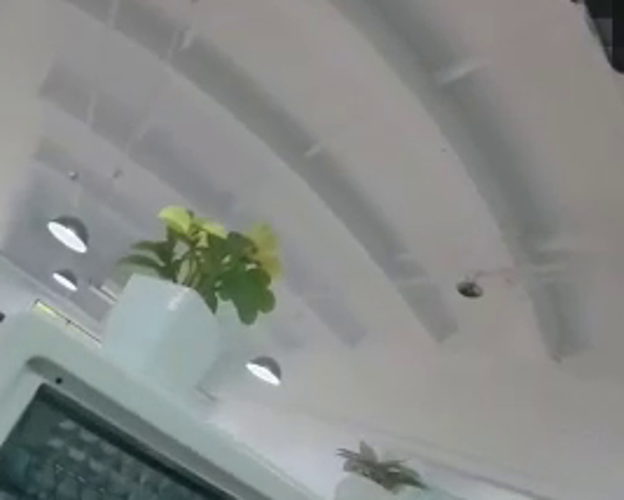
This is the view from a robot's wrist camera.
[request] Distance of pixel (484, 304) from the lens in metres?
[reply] About 3.80 m.
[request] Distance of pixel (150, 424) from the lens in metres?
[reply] About 0.13 m.
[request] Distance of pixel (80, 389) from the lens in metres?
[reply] About 0.12 m.
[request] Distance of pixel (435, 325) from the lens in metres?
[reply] About 4.26 m.
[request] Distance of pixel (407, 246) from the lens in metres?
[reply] About 3.74 m.
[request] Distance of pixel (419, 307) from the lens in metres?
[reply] About 4.17 m.
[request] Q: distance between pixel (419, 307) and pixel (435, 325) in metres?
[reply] About 0.33 m.
